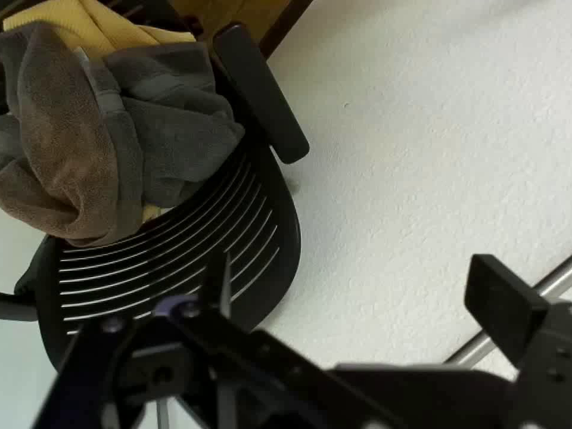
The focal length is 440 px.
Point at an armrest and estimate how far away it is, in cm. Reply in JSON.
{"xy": [247, 70], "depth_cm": 61.3}
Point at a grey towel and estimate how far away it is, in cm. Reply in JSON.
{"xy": [117, 133], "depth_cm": 66.8}
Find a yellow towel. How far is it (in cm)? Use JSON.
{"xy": [91, 27], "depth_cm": 69.6}
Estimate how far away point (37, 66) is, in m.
0.66
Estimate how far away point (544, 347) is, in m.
0.09
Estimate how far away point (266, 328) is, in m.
0.75
